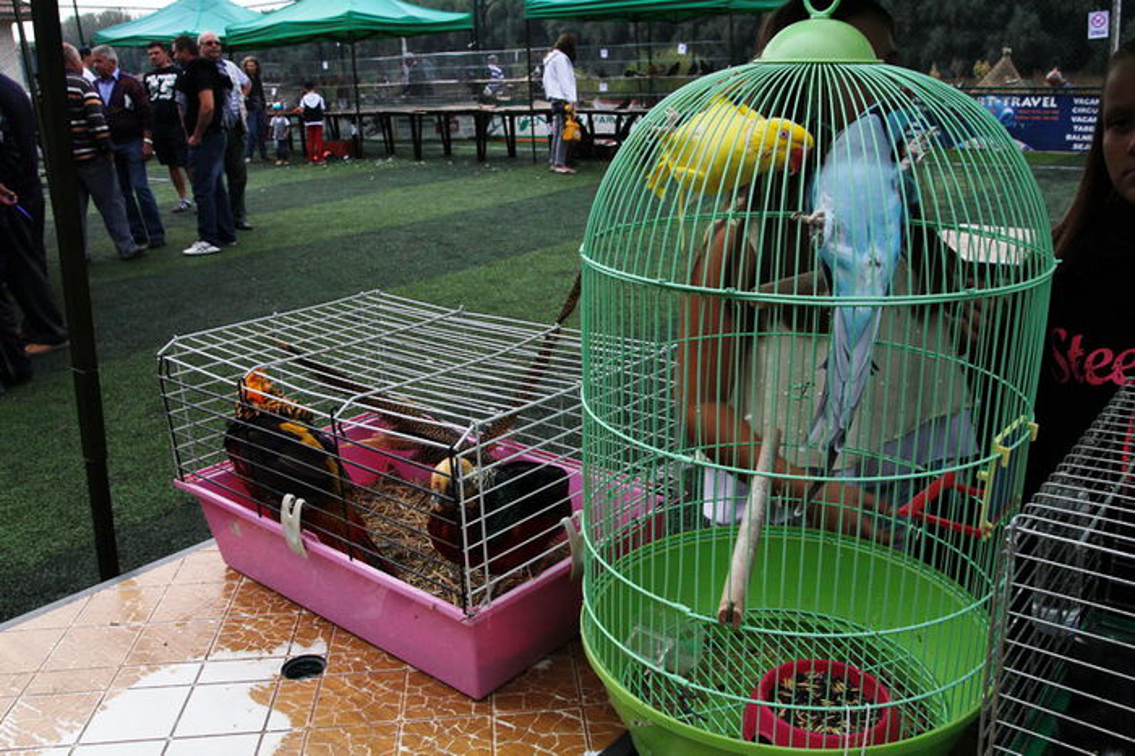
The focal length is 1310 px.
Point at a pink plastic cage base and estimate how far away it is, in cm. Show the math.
Pixel: (388, 597)
Opposite edges: (174, 484), (566, 640)
Size in the image = √((566 − 174)² + (640 − 484)²) = 422 px
Physical size ≈ 48.4 cm
Distance = focal length × physical size ÷ size in the image = 1310 × 48.4 ÷ 422 = 150.2 cm
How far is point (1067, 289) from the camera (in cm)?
143.6
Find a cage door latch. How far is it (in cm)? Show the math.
Pixel: (574, 545)
Opposite edges: (569, 518), (578, 578)
Size in the image = √((578 − 569)² + (578 − 518)²) = 61 px
Physical size ≈ 6.8 cm
Distance = focal length × physical size ÷ size in the image = 1310 × 6.8 ÷ 61 = 146.0 cm
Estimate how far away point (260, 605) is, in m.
1.635
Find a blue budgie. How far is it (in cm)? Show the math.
Pixel: (855, 266)
Opposite edges: (803, 506), (868, 114)
Size in the image = √((868 − 803)² + (506 − 114)²) = 397 px
Physical size ≈ 36.5 cm
Distance = focal length × physical size ÷ size in the image = 1310 × 36.5 ÷ 397 = 120.4 cm
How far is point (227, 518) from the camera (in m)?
1.647
